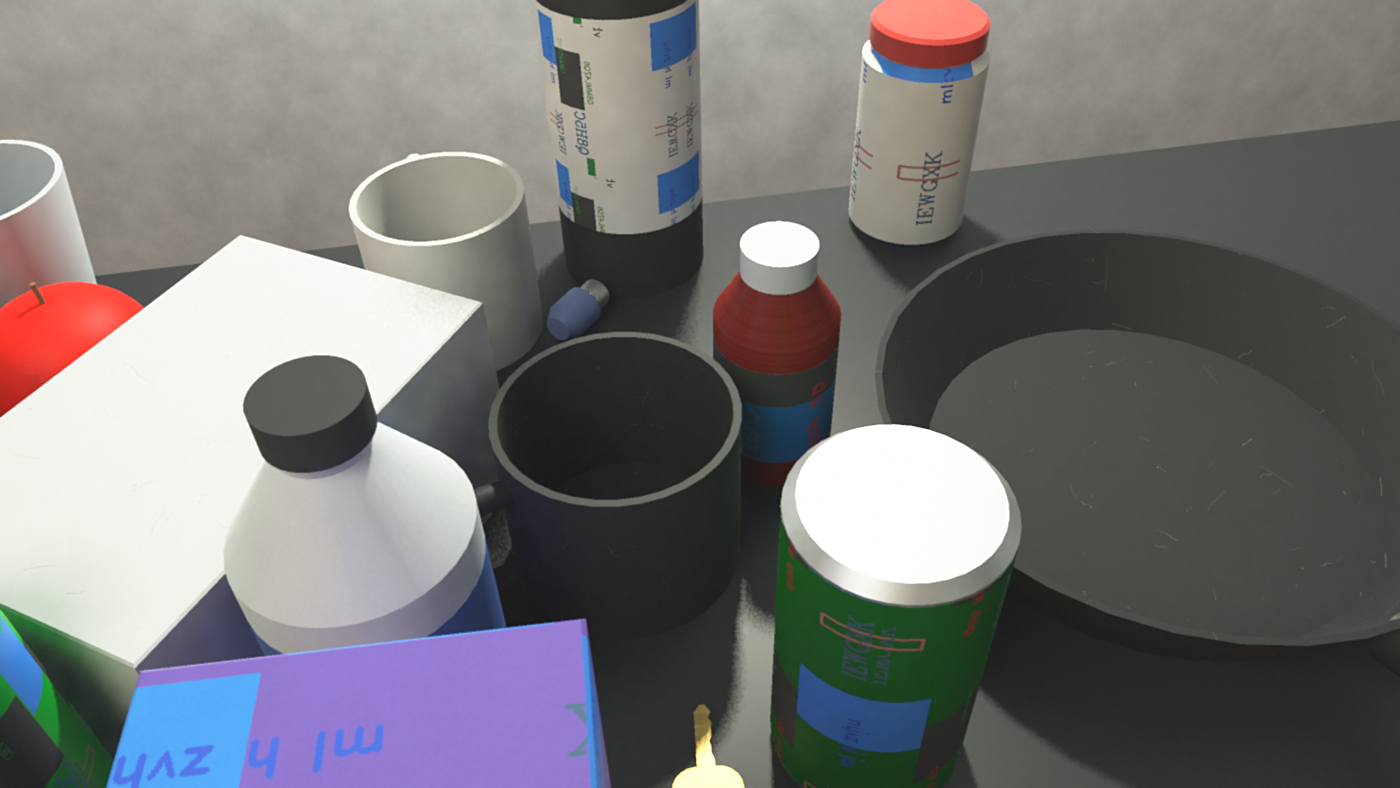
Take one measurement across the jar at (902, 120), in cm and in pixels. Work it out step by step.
Real span ≈ 6.1 cm
Edge pixels: (857, 116), (977, 127)
Span in pixels = √((977 - 857)² + (127 - 116)²) = 121 px
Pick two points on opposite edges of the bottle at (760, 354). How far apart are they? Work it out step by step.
Real span ≈ 4.9 cm
Edge pixels: (713, 354), (837, 354)
Span in pixels = 837 - 713 = 124 px
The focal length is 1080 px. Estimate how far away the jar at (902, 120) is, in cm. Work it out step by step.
Depth = focal length × real span / span in pixels = 1080 × 6.1 / 121 = 54.4 cm
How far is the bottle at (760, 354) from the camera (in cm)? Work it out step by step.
Depth = focal length × real span / span in pixels = 1080 × 4.9 / 124 = 42.7 cm
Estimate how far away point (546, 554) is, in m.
0.389
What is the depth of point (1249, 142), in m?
0.674
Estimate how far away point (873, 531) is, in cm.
29.0
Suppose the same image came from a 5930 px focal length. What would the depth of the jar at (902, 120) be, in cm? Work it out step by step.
Depth = focal length × real span / span in pixels = 5930 × 6.1 / 121 = 299.0 cm
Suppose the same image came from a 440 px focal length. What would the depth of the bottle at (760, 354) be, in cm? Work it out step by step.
Depth = focal length × real span / span in pixels = 440 × 4.9 / 124 = 17.4 cm
